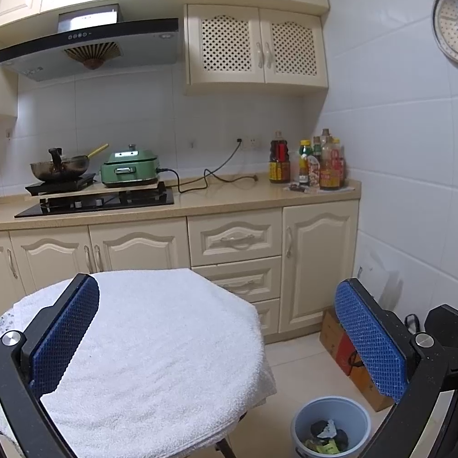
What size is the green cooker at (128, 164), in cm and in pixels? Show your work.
Actual size ≈ 25.8 cm
Endpoints: (100, 167), (158, 162)
Apparent size = sqrt((158 - 100)^2 + (167 - 162)^2) = 58 px
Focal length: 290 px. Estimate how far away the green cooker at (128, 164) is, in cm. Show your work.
Distance = focal length * actual size / apparent size = 290 * 25.8 / 58 = 129.0 cm
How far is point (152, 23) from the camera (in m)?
1.06
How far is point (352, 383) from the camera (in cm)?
81.9
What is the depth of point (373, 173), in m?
1.08
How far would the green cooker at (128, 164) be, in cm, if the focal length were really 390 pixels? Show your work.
Distance = focal length * actual size / apparent size = 390 * 25.8 / 58 = 173.5 cm
